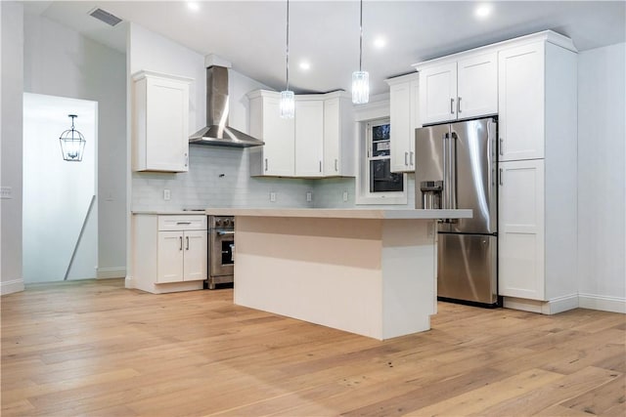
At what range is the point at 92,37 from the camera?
6.44 meters

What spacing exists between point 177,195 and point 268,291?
228 centimetres

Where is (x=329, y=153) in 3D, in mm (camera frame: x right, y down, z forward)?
(210, -712, 6727)

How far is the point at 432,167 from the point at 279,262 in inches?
71.1

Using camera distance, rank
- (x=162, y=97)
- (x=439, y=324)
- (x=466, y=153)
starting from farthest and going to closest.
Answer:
(x=162, y=97) → (x=466, y=153) → (x=439, y=324)

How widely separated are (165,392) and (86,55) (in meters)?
5.38

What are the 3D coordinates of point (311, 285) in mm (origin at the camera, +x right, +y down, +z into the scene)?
(-11, 576, 3855)

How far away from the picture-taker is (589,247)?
4559 millimetres

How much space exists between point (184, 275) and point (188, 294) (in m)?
0.24

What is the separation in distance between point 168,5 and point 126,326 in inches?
127

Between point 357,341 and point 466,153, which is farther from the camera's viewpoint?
point 466,153

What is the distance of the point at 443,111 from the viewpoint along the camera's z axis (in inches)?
195

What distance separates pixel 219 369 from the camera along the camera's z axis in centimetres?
269

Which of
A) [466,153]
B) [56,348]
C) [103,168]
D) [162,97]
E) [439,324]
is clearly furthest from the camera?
[103,168]

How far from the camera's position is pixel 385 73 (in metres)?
5.85

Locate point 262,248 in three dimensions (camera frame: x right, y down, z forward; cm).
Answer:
(-42, 34, 436)

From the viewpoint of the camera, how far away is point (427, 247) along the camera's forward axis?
3592 mm

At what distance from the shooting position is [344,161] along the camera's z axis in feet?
22.0

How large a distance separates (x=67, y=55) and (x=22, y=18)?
86 cm

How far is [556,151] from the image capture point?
4379 mm

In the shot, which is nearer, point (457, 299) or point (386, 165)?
point (457, 299)

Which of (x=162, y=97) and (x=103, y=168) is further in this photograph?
(x=103, y=168)

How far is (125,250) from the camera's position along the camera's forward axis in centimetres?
677
